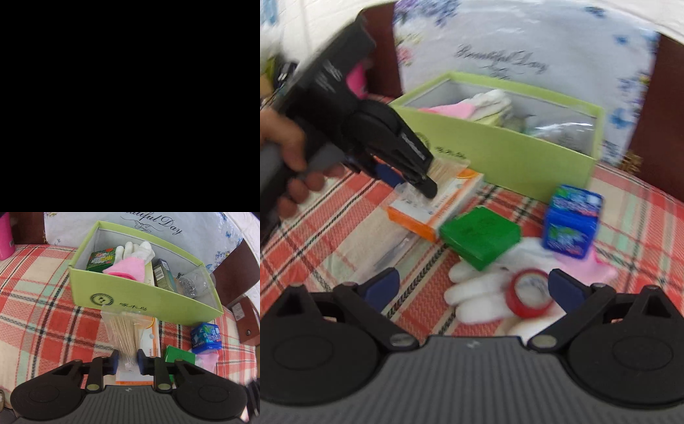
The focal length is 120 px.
- Find the depth of the green storage box at column 146, row 303.
- It's about 7.0 inches away.
- depth check: the point at column 202, row 353 vs the orange-and-white box at column 149, row 342, which is farther
- The point at column 202, row 353 is the more distant one.
- Measure the point at column 223, row 262 to the orange-and-white box at column 149, row 342, straight line.
- That's roughly 12.4 inches.
- How far away from the viewer does the pink-cuffed glove at column 130, row 265 sit?
- Looks like 6.5 inches.
- Is the point at column 103, row 222 at a shallower depth than the point at column 136, row 344?
- no
- the depth at the point at column 104, row 364?
- Approximately 3.7 inches.
- closest to cam between the point at column 223, row 262 and the point at column 79, row 324?
- Pretty sure it's the point at column 79, row 324.
